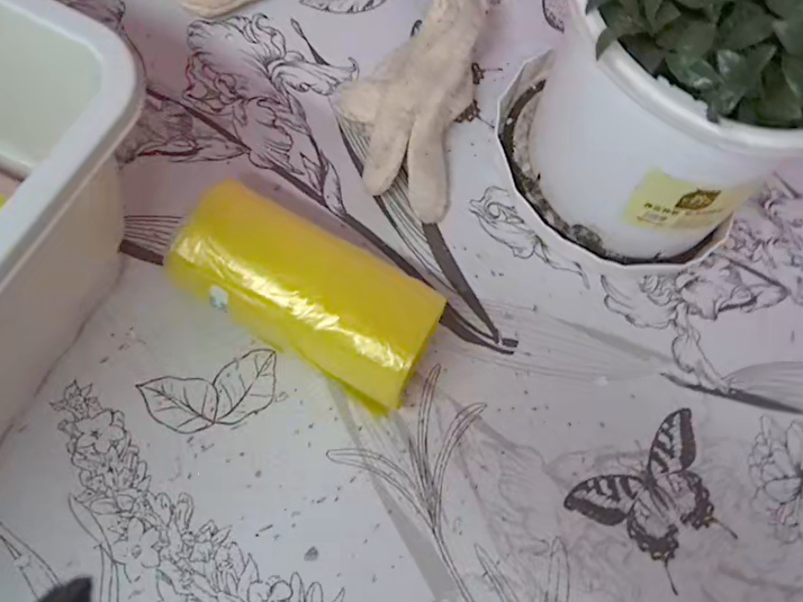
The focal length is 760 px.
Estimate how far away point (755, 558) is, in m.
0.392
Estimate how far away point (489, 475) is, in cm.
38.3
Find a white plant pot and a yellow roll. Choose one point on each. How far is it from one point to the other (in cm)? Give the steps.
White plant pot: pixel (644, 169), depth: about 39.3 cm
Yellow roll: pixel (315, 296), depth: about 35.8 cm
Gap across the image: about 17.4 cm
Depth gap = 39.3 - 35.8 = 3.5 cm
Straight-line distance = sqrt(gap across the image^2 + depth gap^2) = sqrt(17.4^2 + 3.5^2) = 17.7 cm
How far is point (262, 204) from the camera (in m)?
0.382
